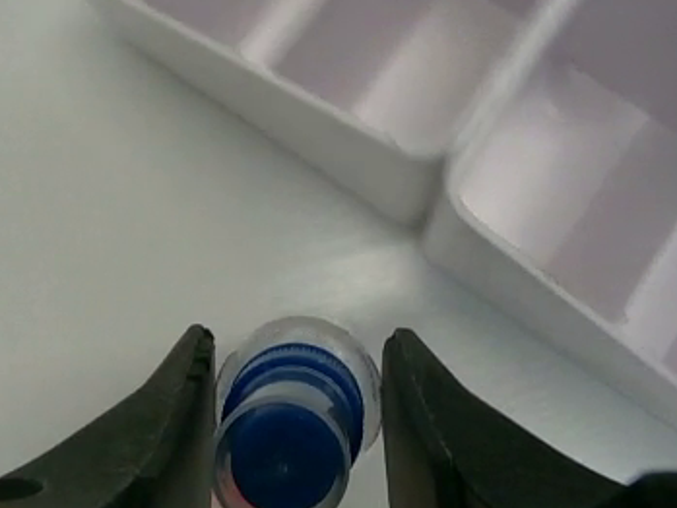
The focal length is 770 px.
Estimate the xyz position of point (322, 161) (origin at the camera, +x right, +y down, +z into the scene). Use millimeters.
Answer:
(-5, -31, 254)

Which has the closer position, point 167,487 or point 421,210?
point 167,487

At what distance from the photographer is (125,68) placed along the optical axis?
295 millimetres

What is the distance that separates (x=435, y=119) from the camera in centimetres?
28.3

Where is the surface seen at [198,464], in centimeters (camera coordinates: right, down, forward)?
(-2.0, 3.0, 11.1)

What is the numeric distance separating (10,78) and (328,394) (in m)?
0.24

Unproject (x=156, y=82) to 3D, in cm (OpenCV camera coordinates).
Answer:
(-7.1, -6.7, 29.4)

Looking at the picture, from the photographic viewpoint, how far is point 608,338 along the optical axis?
17.4 cm

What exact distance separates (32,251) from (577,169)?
0.679 feet

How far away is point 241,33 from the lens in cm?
28.5

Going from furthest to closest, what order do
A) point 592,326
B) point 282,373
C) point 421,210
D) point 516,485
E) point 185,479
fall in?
point 421,210 → point 592,326 → point 282,373 → point 185,479 → point 516,485

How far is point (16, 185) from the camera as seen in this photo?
0.962 feet

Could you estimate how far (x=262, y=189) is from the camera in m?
0.29

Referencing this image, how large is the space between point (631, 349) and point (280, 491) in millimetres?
93

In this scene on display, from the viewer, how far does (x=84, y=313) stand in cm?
28.7

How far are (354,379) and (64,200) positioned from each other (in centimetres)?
19.7

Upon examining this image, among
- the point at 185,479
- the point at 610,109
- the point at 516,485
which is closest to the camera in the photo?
the point at 516,485

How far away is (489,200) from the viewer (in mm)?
279

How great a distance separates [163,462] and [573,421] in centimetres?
21.8

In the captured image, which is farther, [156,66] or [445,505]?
[156,66]

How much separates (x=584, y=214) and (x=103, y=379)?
18.7 cm

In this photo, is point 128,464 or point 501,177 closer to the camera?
point 128,464

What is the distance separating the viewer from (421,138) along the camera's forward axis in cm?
28.3
